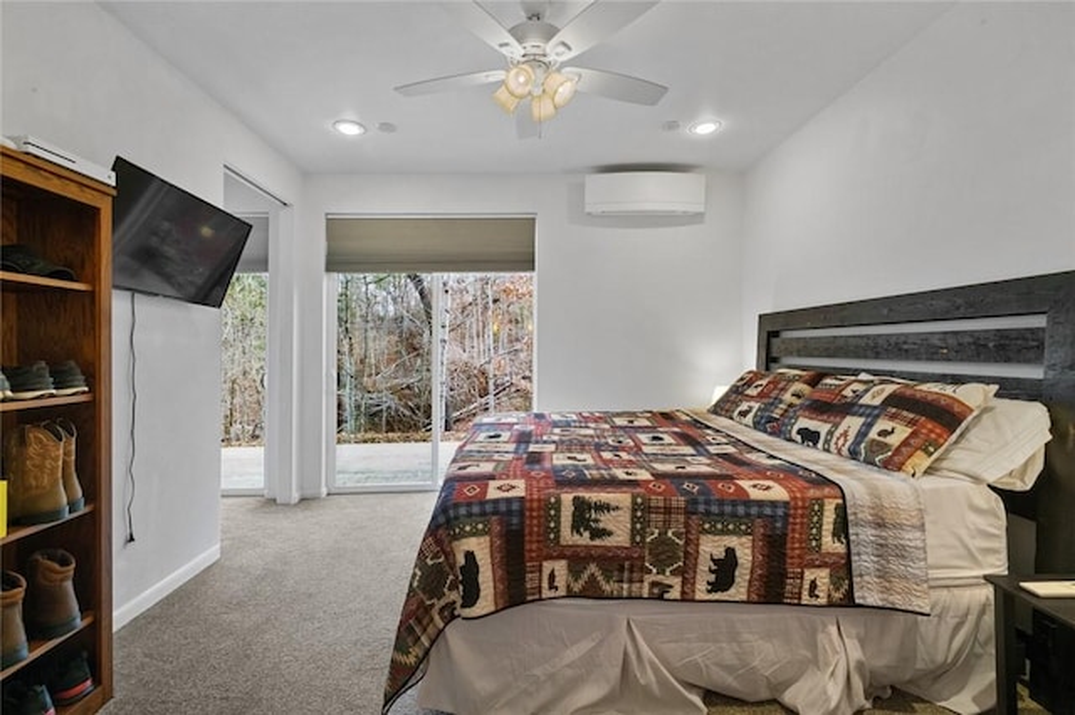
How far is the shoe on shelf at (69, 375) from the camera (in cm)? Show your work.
Edge pixels: (65, 360), (72, 394)
Physical span ≈ 11.0 cm
Apparent span = sqrt((72 - 65)^2 + (394 - 360)^2) = 35 px
Focal length ≈ 520 px
Depth = focal length * physical span / apparent span = 520 * 11.0 / 35 = 163.4 cm
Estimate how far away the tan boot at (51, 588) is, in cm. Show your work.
Edge pixels: (45, 548), (55, 638)
Physical span ≈ 27.0 cm
Apparent span = sqrt((55 - 45)^2 + (638 - 548)^2) = 91 px
Depth = focal length * physical span / apparent span = 520 * 27.0 / 91 = 154.3 cm
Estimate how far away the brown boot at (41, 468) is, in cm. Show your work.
Edge pixels: (33, 423), (39, 524)
Physical span ≈ 29.6 cm
Apparent span = sqrt((39 - 33)^2 + (524 - 423)^2) = 101 px
Depth = focal length * physical span / apparent span = 520 * 29.6 / 101 = 152.4 cm
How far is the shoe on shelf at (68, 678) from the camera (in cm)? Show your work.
Edge pixels: (63, 658), (77, 701)
Physical span ≈ 14.0 cm
Apparent span = sqrt((77 - 63)^2 + (701 - 658)^2) = 45 px
Depth = focal length * physical span / apparent span = 520 * 14.0 / 45 = 161.8 cm
